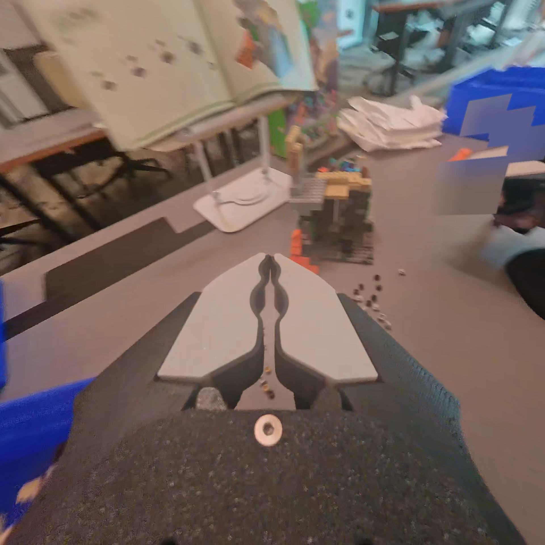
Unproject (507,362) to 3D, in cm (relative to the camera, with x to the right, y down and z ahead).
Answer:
(25.2, 9.6, 24.5)

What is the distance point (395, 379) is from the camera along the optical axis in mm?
64

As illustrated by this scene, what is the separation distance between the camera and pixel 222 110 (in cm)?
36.8

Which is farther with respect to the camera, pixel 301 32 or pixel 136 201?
pixel 136 201

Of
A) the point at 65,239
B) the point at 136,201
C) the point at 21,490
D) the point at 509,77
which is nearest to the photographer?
the point at 21,490

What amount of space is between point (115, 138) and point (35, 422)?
339mm

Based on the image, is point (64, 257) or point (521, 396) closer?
point (521, 396)

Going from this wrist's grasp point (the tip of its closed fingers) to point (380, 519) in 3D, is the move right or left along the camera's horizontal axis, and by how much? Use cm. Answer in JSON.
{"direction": "right", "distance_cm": 1.9}

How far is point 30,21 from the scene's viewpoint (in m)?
3.587

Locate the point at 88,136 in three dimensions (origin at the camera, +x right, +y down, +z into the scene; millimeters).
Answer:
(-960, -708, 1194)

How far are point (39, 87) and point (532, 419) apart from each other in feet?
9.241

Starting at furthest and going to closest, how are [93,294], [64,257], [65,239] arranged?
[65,239]
[64,257]
[93,294]

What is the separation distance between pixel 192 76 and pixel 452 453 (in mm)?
449

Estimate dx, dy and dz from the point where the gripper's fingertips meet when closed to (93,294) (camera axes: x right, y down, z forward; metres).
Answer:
(-0.309, 0.047, 0.253)

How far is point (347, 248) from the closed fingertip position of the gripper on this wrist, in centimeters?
25.5

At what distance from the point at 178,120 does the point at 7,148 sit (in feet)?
5.295

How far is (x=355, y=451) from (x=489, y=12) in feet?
17.197

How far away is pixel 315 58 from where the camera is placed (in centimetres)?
51.1

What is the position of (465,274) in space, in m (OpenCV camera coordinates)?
(0.270, 0.002, 0.320)

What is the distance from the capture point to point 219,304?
8.8 cm

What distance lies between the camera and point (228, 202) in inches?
20.19

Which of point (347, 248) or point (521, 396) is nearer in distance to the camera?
point (521, 396)

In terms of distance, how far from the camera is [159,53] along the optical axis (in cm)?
30.7

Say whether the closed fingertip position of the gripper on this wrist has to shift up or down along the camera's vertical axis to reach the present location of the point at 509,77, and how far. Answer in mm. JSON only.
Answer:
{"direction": "up", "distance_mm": 487}

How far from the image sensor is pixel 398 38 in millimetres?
2526

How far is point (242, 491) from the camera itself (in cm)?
4.1

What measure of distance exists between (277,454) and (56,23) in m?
0.473
